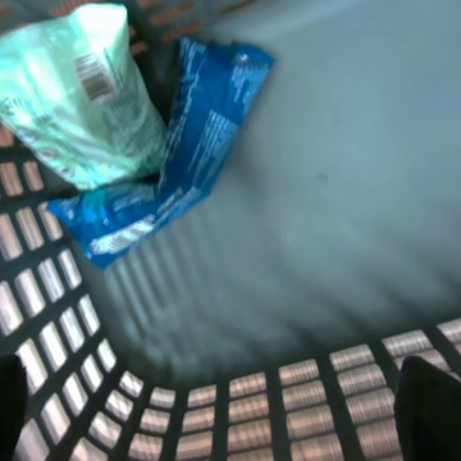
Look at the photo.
Measured against the claw, the blue packet at (112, 215) lies left.
Seen from the camera, the green packet at (55, 77) lies at a depth of 0.20 m.
To be level with the blue packet at (112, 215), the gripper must still advance 0.16 m.
The end effector points straight at the green packet at (55, 77) after shifting 0.07 m to the left and 0.05 m up.
